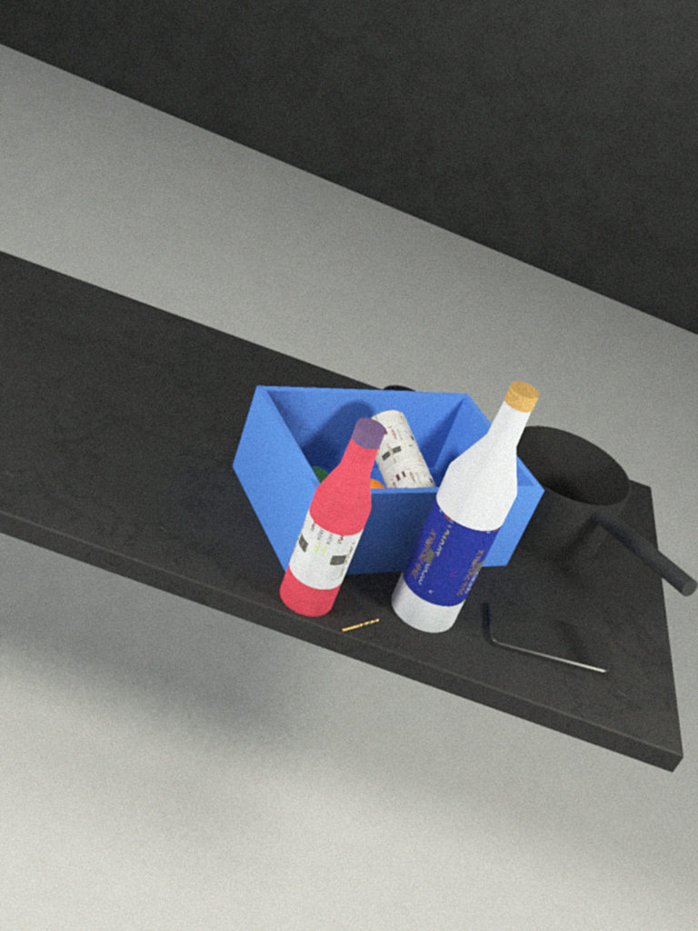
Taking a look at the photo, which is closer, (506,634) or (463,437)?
(506,634)

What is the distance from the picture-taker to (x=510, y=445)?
1105 mm

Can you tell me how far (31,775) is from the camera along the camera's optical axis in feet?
6.068

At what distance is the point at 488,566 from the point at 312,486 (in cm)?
29.7

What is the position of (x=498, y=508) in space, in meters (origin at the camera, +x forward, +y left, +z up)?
(1.126, -0.153, -0.044)

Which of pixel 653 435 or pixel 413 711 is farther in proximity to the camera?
pixel 653 435

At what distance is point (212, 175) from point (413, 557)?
3303mm

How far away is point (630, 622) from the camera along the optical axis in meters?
1.348

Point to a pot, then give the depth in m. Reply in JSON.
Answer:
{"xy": [577, 522], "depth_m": 1.367}

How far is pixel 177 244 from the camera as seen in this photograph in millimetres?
3646

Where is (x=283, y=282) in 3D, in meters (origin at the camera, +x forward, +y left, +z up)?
(3.657, 0.219, 0.609)

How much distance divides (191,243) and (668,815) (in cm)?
236.8

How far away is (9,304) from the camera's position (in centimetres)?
150.2

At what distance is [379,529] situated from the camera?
1.228 m

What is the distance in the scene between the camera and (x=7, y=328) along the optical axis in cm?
145.2

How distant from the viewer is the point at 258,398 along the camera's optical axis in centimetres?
128.8

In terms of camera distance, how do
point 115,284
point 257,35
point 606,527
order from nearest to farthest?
1. point 606,527
2. point 115,284
3. point 257,35

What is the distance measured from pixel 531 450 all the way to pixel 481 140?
307.8 cm
